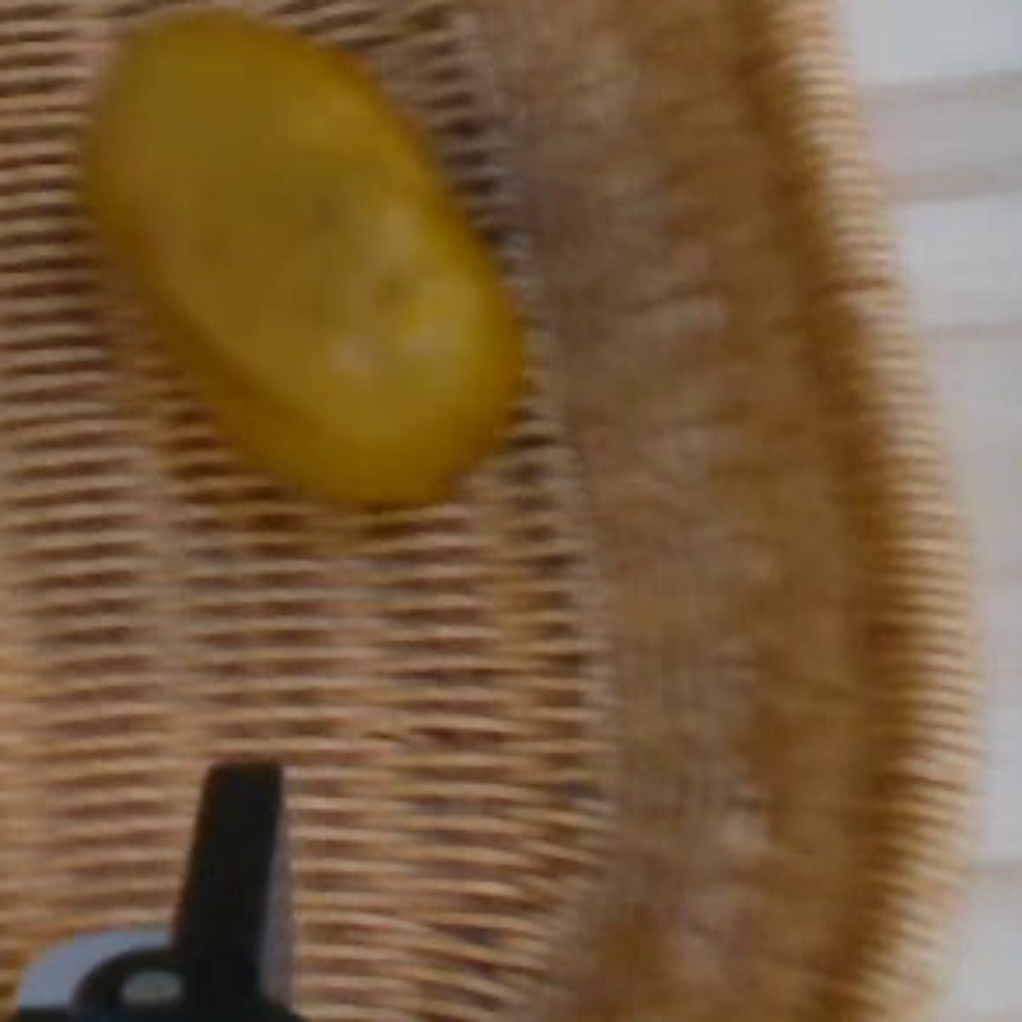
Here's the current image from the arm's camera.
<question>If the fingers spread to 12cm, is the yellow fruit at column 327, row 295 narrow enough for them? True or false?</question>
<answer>true</answer>
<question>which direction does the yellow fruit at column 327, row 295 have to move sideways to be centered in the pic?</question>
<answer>right</answer>
